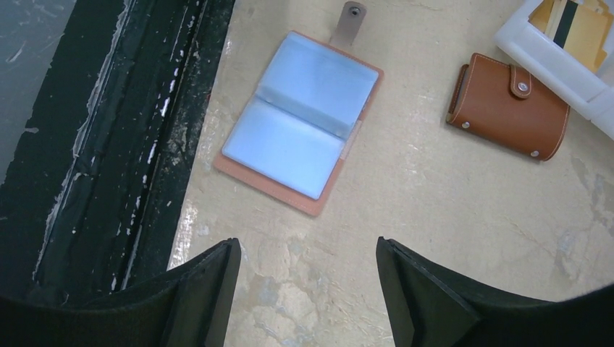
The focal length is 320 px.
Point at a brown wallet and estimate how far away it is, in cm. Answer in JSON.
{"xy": [506, 108], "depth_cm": 29.7}
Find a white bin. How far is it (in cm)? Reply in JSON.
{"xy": [585, 88], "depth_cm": 28.4}
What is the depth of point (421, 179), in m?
0.297
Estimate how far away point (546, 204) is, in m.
0.301
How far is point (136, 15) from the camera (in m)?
0.305
